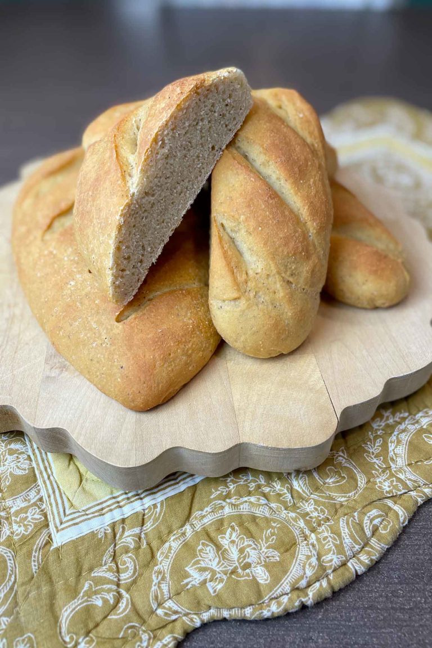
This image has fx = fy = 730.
Range to the small bread roll at 269,226 (cm)? Roughly is fine.
46cm
Let me know the depth of point 399,555. I need it in cm. Roughly is fine.
44cm
Quick one: depth of point 265,457 (cm)? Roughly is fine.
45cm
Tell me the distance from the viewpoint to point 190,305. I need it in cm. Roughly is fine.
48cm
Give an estimate of the distance between the small bread roll at 269,226 and point 178,456. I need it in cm. Roughly is fine.
15cm
